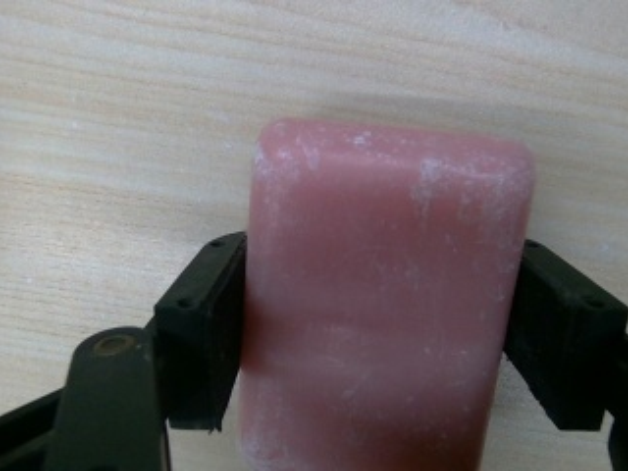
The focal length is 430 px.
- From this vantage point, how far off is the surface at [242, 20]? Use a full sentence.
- Looking through the camera, the surface at [242, 20] is about 0.100 m away.
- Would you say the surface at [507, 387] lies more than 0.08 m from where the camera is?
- yes
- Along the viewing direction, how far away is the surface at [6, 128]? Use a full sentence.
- The depth at the surface at [6, 128] is 0.113 m.
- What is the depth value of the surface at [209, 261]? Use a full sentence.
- In this image, the depth of the surface at [209, 261] is roughly 0.081 m.
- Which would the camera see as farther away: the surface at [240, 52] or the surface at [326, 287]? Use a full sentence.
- From the camera's viewpoint, the farther of the surface at [240, 52] and the surface at [326, 287] is the surface at [240, 52].
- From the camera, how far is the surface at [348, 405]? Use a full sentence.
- The distance between the camera and the surface at [348, 405] comes out to 0.080 m.
